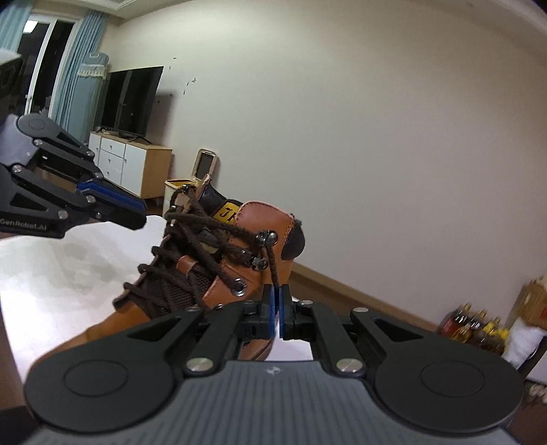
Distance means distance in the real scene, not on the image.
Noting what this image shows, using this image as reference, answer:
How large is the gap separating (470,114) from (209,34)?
2.33 m

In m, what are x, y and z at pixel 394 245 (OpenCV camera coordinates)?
(0.830, 0.072, 1.600)

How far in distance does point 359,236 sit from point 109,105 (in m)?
3.14

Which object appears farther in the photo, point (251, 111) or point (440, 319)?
point (251, 111)

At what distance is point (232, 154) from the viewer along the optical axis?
6.563 feet

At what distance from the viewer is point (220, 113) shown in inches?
77.41

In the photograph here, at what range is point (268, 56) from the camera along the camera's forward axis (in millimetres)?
1668

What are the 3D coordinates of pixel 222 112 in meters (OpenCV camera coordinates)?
(-0.430, -1.035, 1.952)

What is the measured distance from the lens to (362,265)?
173.7 centimetres

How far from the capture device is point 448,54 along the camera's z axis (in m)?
1.08

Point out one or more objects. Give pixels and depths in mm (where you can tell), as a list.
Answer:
- cream wall [376, 136]: 1497 mm
- cabinet [136, 168]: 2050 mm
- boot [239, 259]
- dark television [131, 99]: 2184 mm
- white sheet [68, 267]
- lace [272, 267]

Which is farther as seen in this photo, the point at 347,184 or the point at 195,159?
the point at 195,159

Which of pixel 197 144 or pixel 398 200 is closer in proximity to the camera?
pixel 398 200

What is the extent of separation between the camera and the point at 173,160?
229.2 cm

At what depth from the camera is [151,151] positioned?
6.610 ft

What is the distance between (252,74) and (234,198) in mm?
1050

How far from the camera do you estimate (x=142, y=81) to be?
2.07 meters

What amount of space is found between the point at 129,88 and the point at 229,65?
1.29 meters
